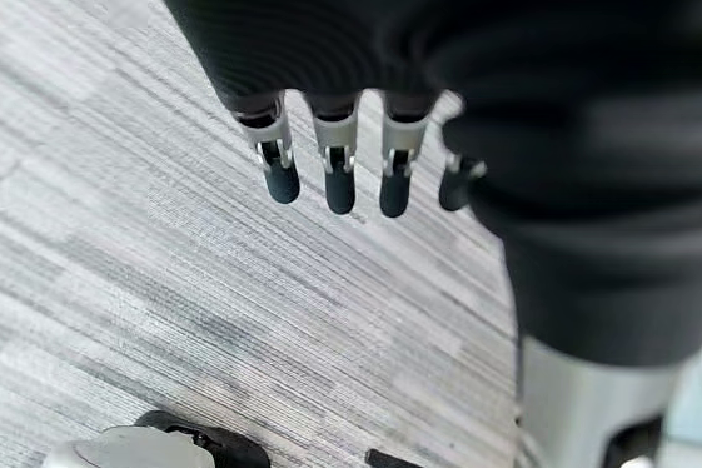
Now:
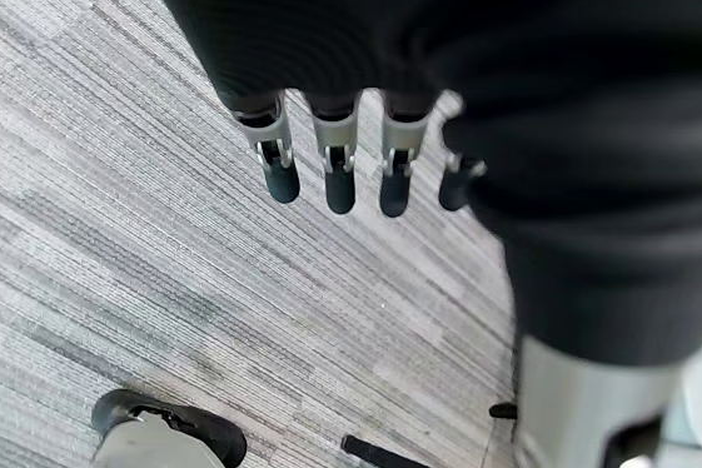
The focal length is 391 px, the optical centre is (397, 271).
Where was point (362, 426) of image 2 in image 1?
[385, 439]
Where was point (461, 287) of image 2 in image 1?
[477, 297]
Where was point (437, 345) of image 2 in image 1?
[456, 356]
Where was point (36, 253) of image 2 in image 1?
[79, 290]
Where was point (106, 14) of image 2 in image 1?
[128, 74]
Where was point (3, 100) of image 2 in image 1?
[43, 158]
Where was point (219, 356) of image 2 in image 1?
[244, 375]
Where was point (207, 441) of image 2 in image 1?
[235, 457]
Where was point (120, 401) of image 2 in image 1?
[156, 421]
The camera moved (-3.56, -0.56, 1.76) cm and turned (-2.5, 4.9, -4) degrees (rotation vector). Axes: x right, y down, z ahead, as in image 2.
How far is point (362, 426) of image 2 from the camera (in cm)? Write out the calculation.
In image 1: (385, 439)
Lens distortion: small
With the camera's turn undone = (385, 439) rotated by (2.5, -4.9, 4) degrees = (341, 418)
Shift in x = 341 - 362 = -21 px
Pixels from centre = 341 - 397 = -56 px
Depth = (focal length * move right - pixels from centre * move ahead) / shift = (391 * (-3.56) - (-56) * 1.76) / (-21) = (-1391.96 - (-98.56)) / (-21) = -1293.4 / (-21) = 61.6 cm
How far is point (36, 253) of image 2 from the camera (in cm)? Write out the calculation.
In image 1: (79, 290)
Lens distortion: small
With the camera's turn undone = (79, 290) rotated by (2.5, -4.9, 4) degrees = (19, 249)
Shift in x = 19 - 36 = -17 px
Pixels from centre = 19 - 397 = -378 px
Depth = (focal length * move right - pixels from centre * move ahead) / shift = (391 * (-3.56) - (-378) * 1.76) / (-17) = (-1391.96 - (-665.28)) / (-17) = -726.68 / (-17) = 42.7 cm
